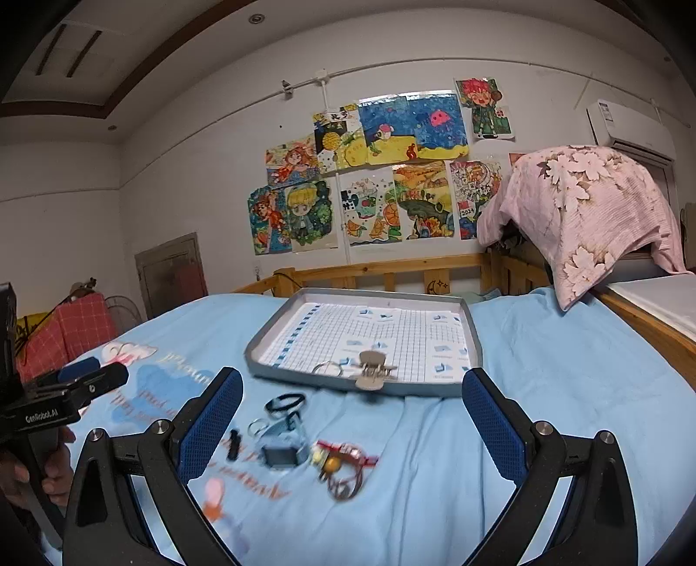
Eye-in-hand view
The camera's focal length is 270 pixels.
1. What is the Euclidean distance between the red beaded trinket at (343, 456) and the point at (130, 318)?
a) 109 centimetres b) 490 centimetres c) 231 centimetres d) 1040 centimetres
c
2. closer one? the point at (362, 254) / the red beaded trinket at (343, 456)
a) the point at (362, 254) b) the red beaded trinket at (343, 456)
b
3. camera to the point at (478, 401) longer than camera to the point at (455, 340)?
a) Yes b) No
b
4. What's the camera's distance to the point at (483, 464)?
a) 37 centimetres b) 18 centimetres
b
5. What distance is the point at (475, 383) from the camera at?
a) 4 centimetres b) 9 centimetres
b
